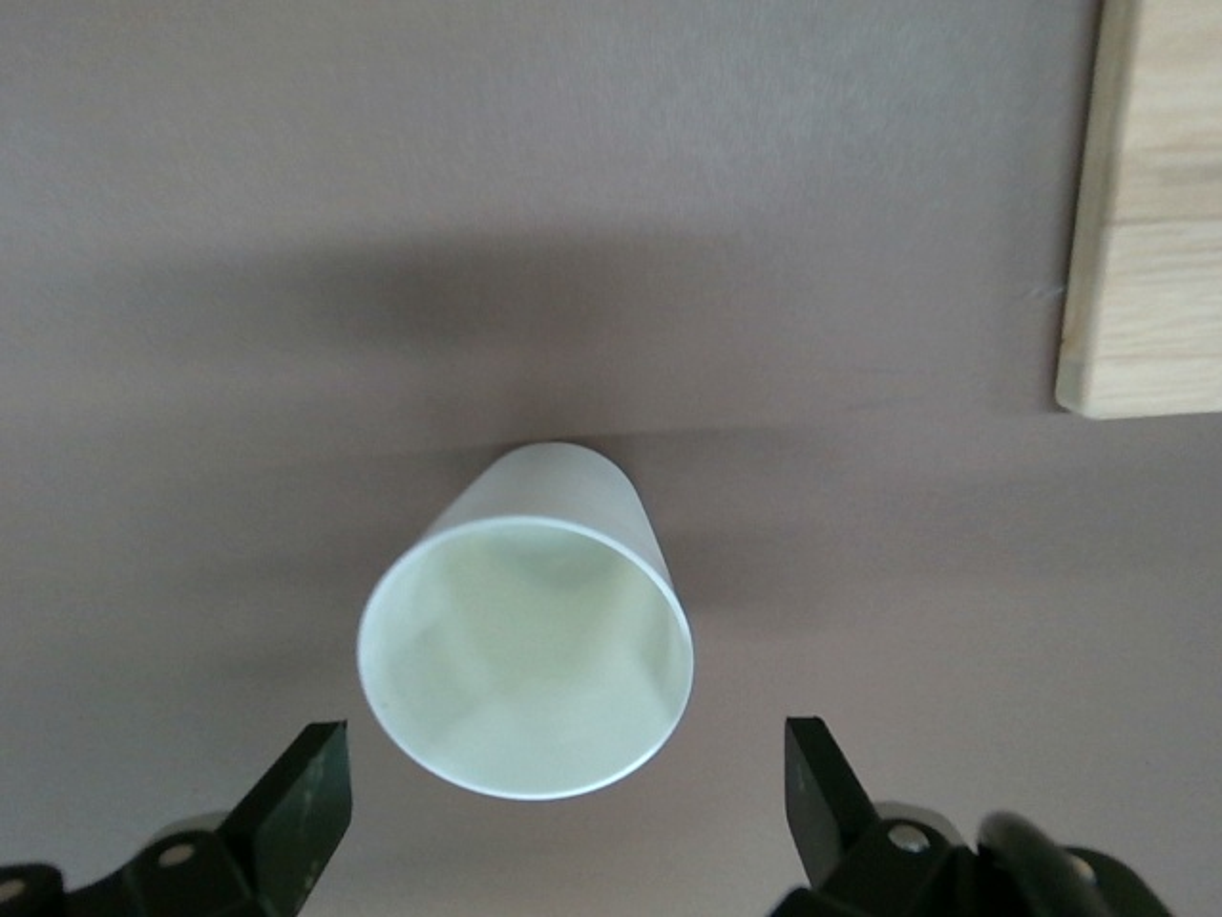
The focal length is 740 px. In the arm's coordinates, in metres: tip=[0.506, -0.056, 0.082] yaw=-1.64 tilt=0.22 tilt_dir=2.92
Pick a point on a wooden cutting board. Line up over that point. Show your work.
Wooden cutting board: pixel (1142, 310)
Going straight down, the gripper lands at: (587, 564)
Error right in the image: about 0.156 m
Error up in the image: about 0.082 m
Image right, in the arm's axes = (cos(yaw), sin(yaw)) = (cos(-1.64), sin(-1.64)) = (-0.069, -0.998)
Image up, in the arm's axes = (-sin(yaw), cos(yaw)) = (0.998, -0.069)
Move = error right * image right + error up * image up = 0.156 * (-0.069, -0.998) + 0.082 * (0.998, -0.069) = (0.071, -0.161) m
Target = tip + move = (0.506, -0.056) + (0.071, -0.161) = (0.577, -0.217) m
Length of the move = sqrt(0.071^2 + (-0.161)^2) = 0.176 m
Lined up before moving (within 0.02 m)? 0.176 >= 0.02, so no
